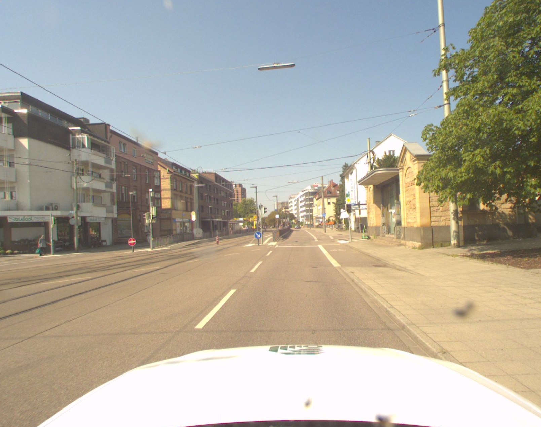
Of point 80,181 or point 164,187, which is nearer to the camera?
point 80,181

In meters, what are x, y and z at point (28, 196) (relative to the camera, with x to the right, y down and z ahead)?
(-20.69, -1.39, 29.66)

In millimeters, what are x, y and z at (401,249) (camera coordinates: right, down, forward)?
(6872, 1846, 16528)

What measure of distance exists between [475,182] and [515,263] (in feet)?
8.79

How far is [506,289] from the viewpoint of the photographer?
20.5ft

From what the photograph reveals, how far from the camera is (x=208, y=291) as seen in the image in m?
8.05

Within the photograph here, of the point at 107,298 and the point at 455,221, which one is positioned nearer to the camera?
the point at 107,298

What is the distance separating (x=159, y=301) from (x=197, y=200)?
7236 cm

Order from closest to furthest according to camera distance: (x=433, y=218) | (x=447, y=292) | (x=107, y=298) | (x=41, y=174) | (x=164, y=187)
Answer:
(x=447, y=292) < (x=107, y=298) < (x=433, y=218) < (x=41, y=174) < (x=164, y=187)

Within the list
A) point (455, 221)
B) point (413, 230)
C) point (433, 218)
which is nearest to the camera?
point (455, 221)

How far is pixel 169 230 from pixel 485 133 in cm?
5802

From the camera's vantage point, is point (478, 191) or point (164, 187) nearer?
point (478, 191)

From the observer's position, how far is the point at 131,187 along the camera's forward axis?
47219 mm

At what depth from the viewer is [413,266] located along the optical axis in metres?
10.4

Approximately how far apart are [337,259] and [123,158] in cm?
3933

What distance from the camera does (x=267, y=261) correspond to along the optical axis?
46.6 ft

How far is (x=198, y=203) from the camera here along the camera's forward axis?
7799 centimetres

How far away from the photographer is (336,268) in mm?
11590

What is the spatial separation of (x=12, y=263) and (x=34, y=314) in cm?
2010

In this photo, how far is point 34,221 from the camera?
2947 centimetres

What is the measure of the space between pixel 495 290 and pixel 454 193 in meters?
4.15

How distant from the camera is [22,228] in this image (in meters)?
30.4

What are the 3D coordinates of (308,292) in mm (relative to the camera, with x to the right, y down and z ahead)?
(881, 1791, 7367)
